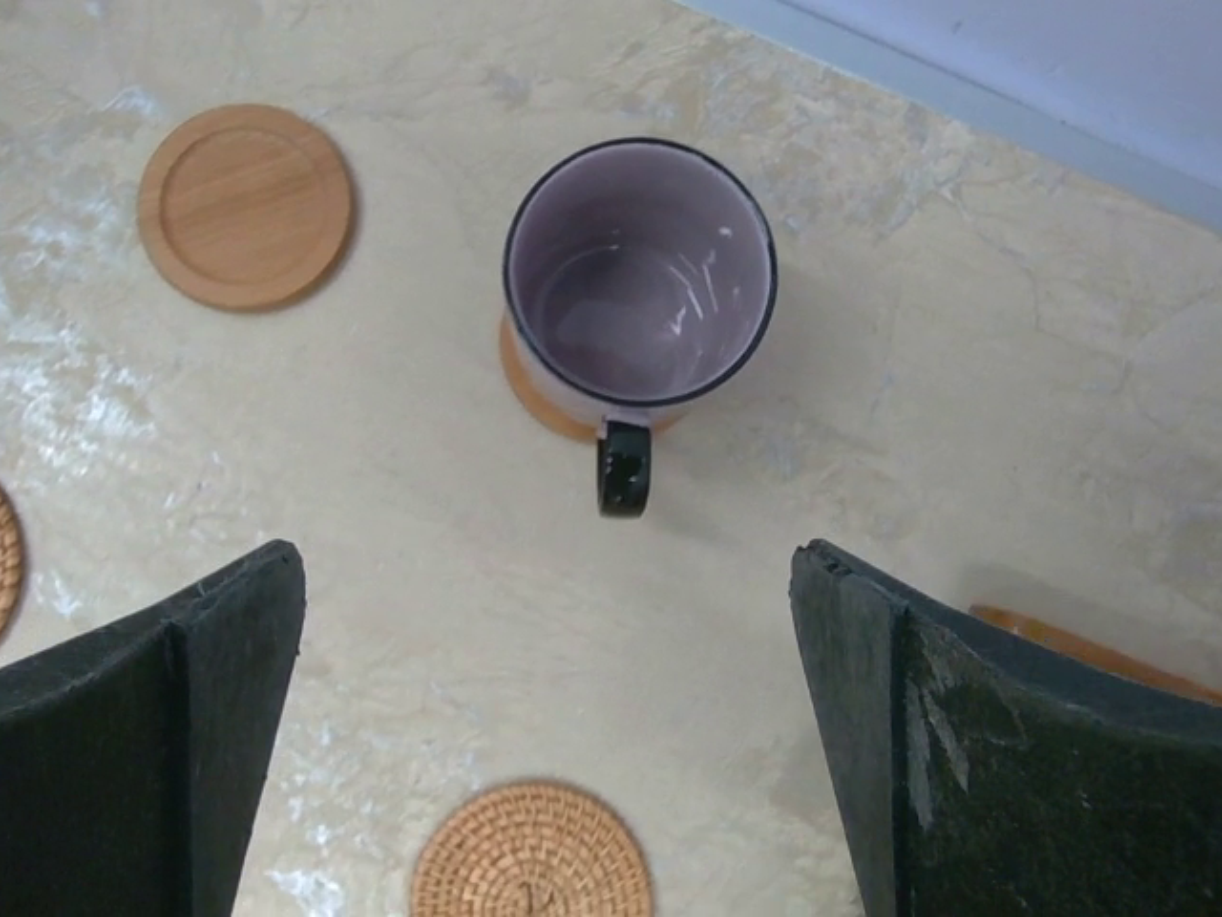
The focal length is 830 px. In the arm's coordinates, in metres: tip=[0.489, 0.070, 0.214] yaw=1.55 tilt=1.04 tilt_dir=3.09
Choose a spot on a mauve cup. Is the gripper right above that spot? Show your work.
Mauve cup: pixel (638, 272)
Spot straight below the gripper: (530, 575)
Offset right in the image ~ 0.044 m
Offset up in the image ~ 0.126 m
Image right, in the arm's axes = (cos(yaw), sin(yaw)) = (cos(1.55), sin(1.55)) = (0.021, 1.000)
Image up, in the arm's axes = (-sin(yaw), cos(yaw)) = (-1.000, 0.021)
Move = offset right * image right + offset up * image up = 0.044 * (0.021, 1.000) + 0.126 * (-1.000, 0.021) = (-0.125, 0.047) m
New position = tip + move = (0.489, 0.070) + (-0.125, 0.047) = (0.364, 0.117) m
Distance to move = sqrt((-0.125)**2 + 0.047**2) = 0.134 m
Lined up (within 0.02 m)? 0.134 >= 0.02, so no
